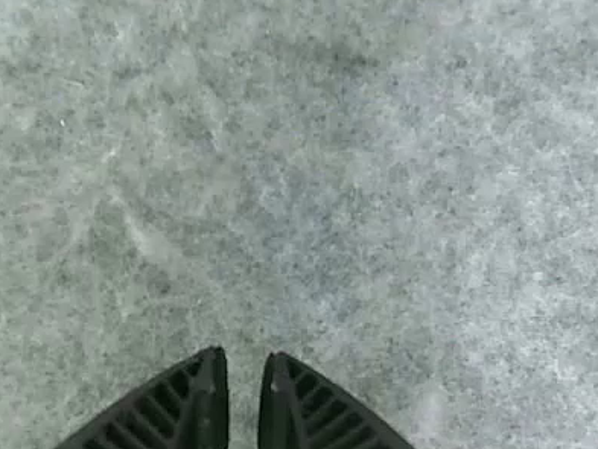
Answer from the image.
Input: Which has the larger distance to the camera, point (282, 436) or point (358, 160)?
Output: point (358, 160)
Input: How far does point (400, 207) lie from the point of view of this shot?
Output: roughly 14.4 cm
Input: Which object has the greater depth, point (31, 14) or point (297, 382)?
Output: point (31, 14)
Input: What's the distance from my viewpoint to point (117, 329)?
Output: roughly 13.2 cm
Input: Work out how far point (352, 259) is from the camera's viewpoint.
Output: roughly 14.1 cm
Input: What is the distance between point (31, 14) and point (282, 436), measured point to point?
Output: roughly 9.5 cm
